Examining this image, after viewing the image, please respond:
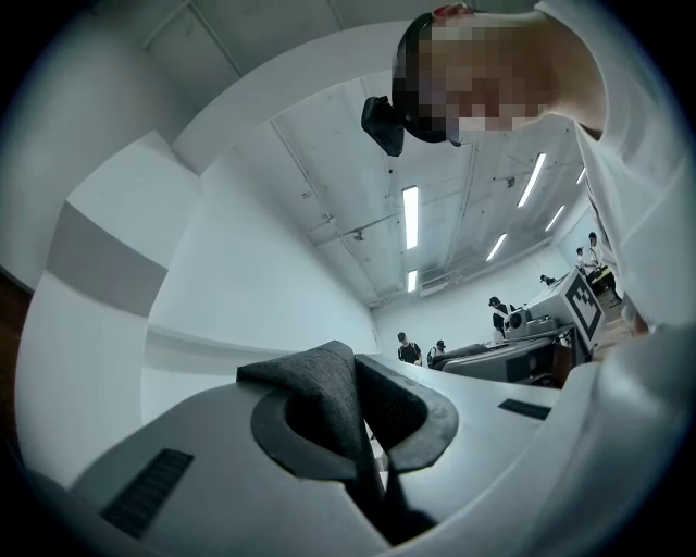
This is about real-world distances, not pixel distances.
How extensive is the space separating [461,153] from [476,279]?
14.708 ft

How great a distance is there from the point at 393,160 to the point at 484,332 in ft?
18.17

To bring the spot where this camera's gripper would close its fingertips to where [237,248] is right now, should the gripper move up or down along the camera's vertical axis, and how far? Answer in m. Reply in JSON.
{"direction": "up", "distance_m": 0.258}

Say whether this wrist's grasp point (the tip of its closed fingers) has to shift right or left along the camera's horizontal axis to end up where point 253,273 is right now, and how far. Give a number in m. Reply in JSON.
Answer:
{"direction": "left", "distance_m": 0.669}

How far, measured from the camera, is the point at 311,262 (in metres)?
2.18

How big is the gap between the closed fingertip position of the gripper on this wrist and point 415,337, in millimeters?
5521

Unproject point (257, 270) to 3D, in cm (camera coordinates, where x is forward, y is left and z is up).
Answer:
(109.3, 66.2, 6.5)

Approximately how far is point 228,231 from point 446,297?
19.076ft

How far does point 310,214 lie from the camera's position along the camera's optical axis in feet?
6.73

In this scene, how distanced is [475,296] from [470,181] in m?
3.98

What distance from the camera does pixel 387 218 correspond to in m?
2.50

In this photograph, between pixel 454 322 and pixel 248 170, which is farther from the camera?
pixel 454 322

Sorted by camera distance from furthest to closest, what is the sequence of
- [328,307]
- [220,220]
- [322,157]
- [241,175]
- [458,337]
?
[458,337], [328,307], [322,157], [241,175], [220,220]

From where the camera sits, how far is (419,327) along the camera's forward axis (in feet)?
16.23

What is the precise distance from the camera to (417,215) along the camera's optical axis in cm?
211.5

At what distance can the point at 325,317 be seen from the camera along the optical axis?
1966 mm

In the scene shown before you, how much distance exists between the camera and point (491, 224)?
11.488 feet

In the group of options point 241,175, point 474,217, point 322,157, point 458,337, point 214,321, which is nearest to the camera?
point 214,321

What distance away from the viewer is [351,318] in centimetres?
307.7

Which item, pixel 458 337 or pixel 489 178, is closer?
pixel 489 178

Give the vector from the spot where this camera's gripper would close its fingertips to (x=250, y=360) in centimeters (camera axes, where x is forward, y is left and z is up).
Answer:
(79.3, 64.1, -47.0)

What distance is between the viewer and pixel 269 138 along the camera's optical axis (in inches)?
46.08

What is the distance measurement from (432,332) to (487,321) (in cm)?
193.2

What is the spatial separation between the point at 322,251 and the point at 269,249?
1449 millimetres

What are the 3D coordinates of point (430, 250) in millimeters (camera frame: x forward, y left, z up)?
(3920, -2056, 729)

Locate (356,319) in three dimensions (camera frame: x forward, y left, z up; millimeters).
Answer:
(3334, -140, -827)

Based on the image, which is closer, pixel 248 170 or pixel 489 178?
pixel 248 170
